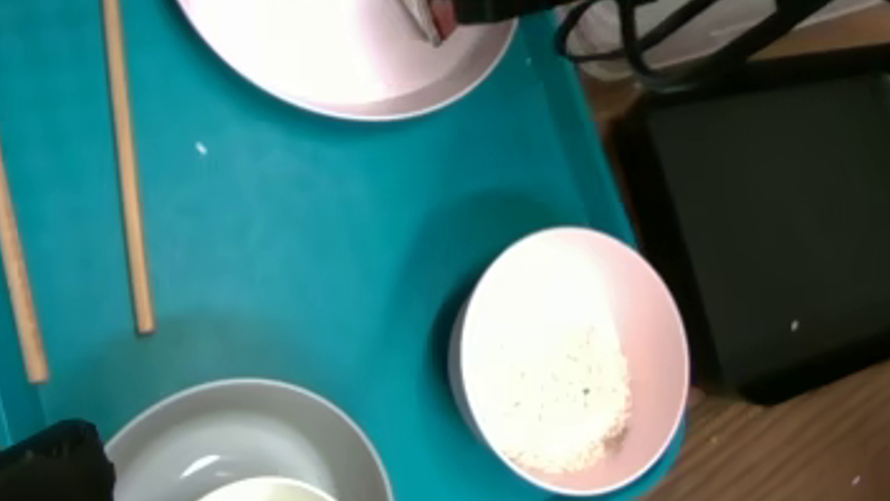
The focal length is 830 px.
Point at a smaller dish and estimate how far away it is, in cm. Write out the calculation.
Location: (567, 277)
Endpoints: (486, 273), (663, 450)
Span in the image = √((663 − 486)² + (450 − 273)²) = 250 px
True span ≈ 12.1 cm
Depth = focal length × true span ÷ span in the image = 830 × 12.1 ÷ 250 = 40.2 cm
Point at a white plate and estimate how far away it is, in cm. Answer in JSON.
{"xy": [319, 41], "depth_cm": 41.0}
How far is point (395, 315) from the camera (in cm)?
39.5
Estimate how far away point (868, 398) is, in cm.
50.2
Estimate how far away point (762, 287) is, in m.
0.490
